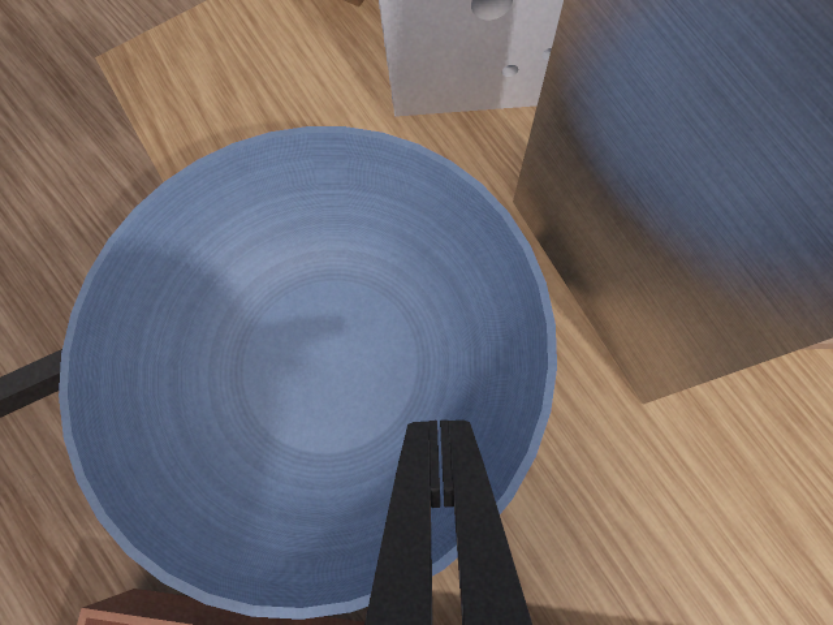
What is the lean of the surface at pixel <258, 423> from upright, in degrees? About 85°
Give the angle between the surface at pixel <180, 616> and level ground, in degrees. About 89°
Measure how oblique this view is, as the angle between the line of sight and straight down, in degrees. About 17°
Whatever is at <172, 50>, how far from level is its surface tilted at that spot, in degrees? About 0°
